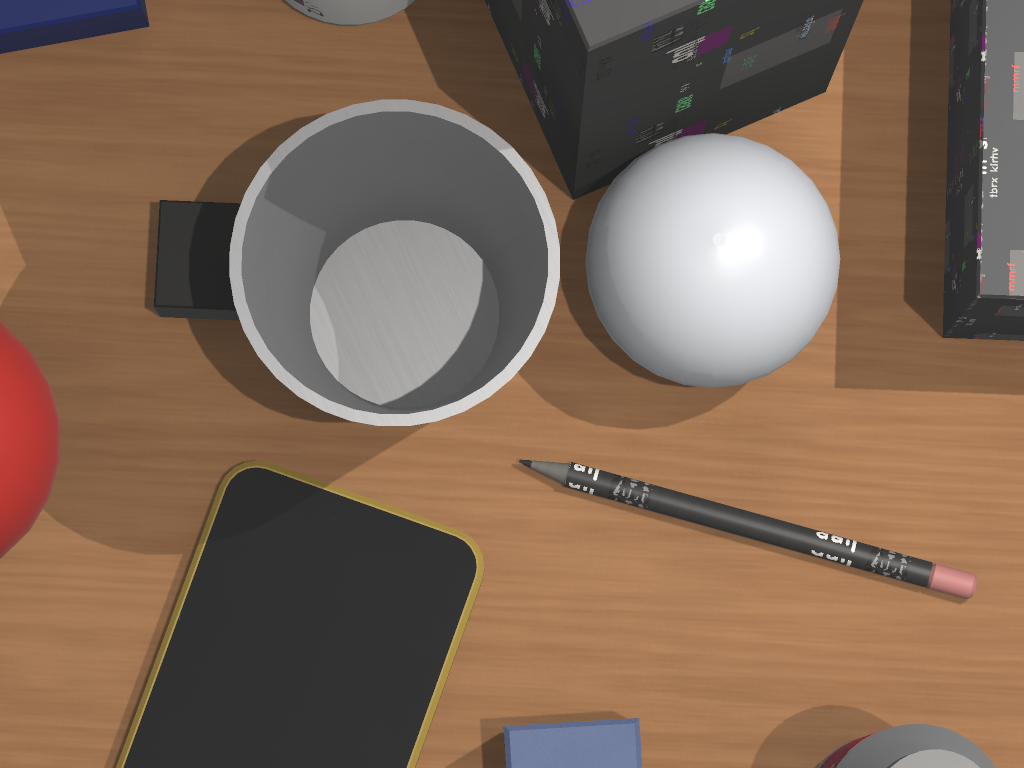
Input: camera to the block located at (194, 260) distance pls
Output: roughly 99.9 cm
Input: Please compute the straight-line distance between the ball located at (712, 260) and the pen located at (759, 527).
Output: roughly 8.8 cm
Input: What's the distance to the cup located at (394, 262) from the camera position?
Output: roughly 101.5 cm
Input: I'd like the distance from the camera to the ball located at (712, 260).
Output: roughly 95.2 cm
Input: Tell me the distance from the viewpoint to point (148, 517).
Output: roughly 101.0 cm
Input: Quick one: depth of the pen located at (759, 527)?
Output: roughly 100.3 cm
